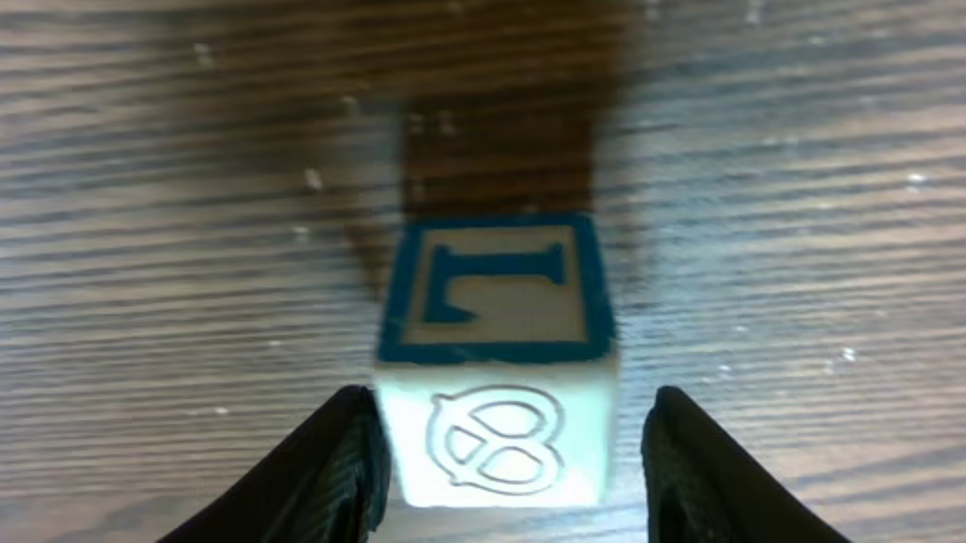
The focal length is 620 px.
Side to side, the width of the lettered cube at column 498, row 347 is about 2.9 centimetres.
The z-distance from the camera to the lettered cube at column 498, row 347 is 7.6 centimetres.
